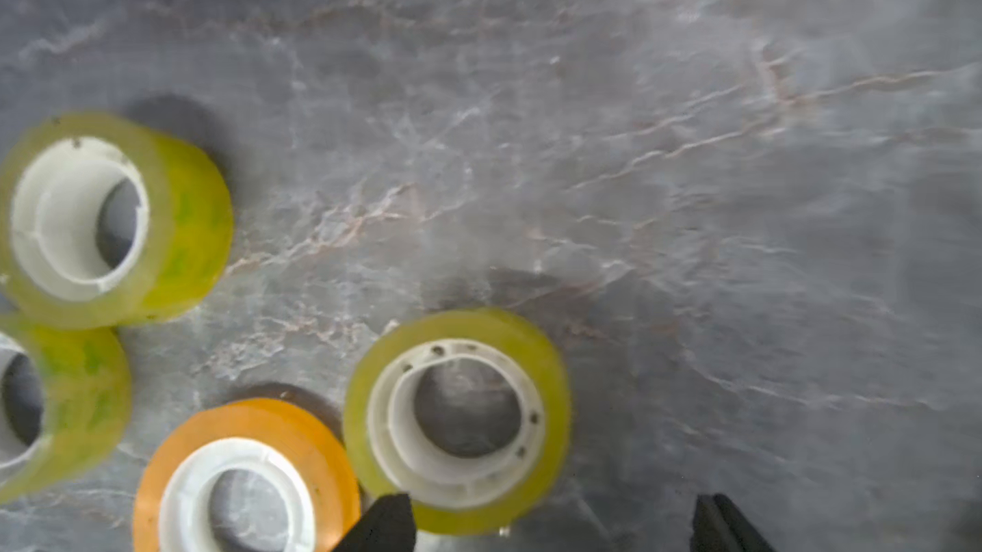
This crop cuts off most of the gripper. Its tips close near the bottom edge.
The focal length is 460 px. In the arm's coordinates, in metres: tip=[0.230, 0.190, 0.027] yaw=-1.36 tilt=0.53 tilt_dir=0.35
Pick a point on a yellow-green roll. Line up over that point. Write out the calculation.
Yellow-green roll: pixel (85, 153)
Going straight down, the gripper lands at: (555, 491)
Gap right in the image ≈ -0.112 m
Gap up in the image ≈ 0.075 m
Image right, in the arm's axes = (cos(yaw), sin(yaw)) = (cos(-1.36), sin(-1.36)) = (0.209, -0.978)
Image up, in the arm's axes = (-sin(yaw), cos(yaw)) = (0.978, 0.209)
Move = gap right × image right + gap up × image up = -0.112 × (0.209, -0.978) + 0.075 × (0.978, 0.209) = (0.050, 0.125) m
New position = tip + move = (0.230, 0.190) + (0.050, 0.125) = (0.280, 0.315) m
Length of the move = √(0.050² + 0.125²) = 0.135 m
Lined up to begin with (within 0.02 m)? 0.135 ≥ 0.02, so no
